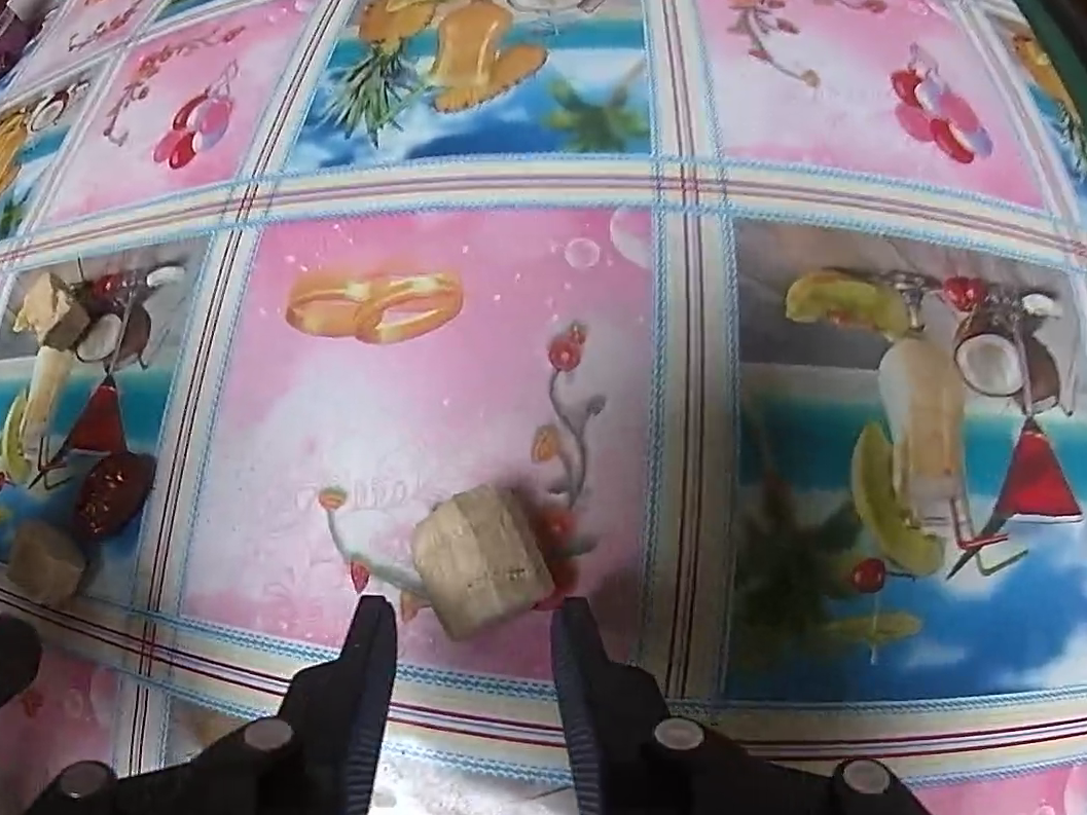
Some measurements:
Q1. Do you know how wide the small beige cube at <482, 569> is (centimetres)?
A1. 2.5

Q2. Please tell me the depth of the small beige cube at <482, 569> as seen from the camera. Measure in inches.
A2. 5.0

